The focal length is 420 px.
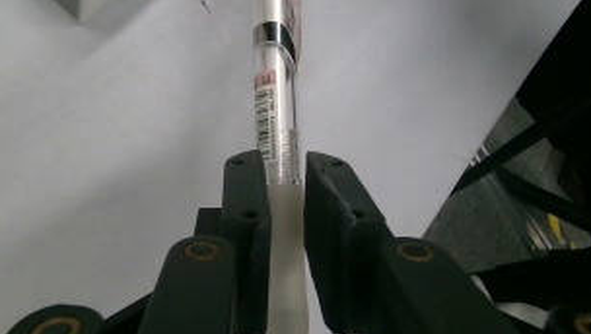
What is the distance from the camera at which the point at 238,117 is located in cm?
14.0

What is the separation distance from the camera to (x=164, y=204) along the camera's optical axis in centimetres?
12.2

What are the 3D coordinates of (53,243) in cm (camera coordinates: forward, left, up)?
(10.4, 6.4, -2.0)

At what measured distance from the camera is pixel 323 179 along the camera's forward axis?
0.302 feet

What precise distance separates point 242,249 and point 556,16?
10.71 inches

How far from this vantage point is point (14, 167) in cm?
10.2

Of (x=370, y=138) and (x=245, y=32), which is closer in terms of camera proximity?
(x=245, y=32)

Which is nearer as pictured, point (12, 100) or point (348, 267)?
point (348, 267)

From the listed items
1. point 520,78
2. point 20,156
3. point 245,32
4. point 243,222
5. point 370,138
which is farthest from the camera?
point 520,78

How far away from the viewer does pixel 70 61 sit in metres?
0.11

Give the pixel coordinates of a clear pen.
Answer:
(277, 98)

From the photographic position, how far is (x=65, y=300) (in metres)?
0.10

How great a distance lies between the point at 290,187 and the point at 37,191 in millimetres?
67

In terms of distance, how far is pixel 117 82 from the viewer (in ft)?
0.40

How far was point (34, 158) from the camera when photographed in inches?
4.15

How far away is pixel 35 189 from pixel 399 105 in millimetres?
140

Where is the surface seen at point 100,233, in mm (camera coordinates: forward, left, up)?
(111, 54, -18)

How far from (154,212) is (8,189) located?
0.125 ft
